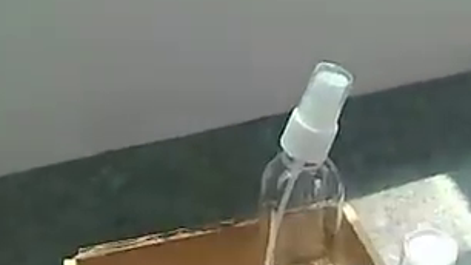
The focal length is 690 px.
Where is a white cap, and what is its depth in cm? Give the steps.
Location: (311, 130)
Opposite edges: (298, 159), (338, 67)
Apparent size = √((338 - 298)² + (159 - 67)²) = 100 px
Physical size ≈ 4.4 cm
Depth = focal length × physical size / apparent size = 690 × 4.4 / 100 = 30.4 cm
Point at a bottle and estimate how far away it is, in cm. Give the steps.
Location: (300, 204)
Opposite edges: (262, 182), (342, 187)
Apparent size = √((342 - 262)² + (187 - 182)²) = 80 px
Physical size ≈ 3.8 cm
Depth = focal length × physical size / apparent size = 690 × 3.8 / 80 = 32.8 cm
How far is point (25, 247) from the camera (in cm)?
40.6
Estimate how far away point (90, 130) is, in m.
0.46
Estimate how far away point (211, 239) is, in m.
0.38
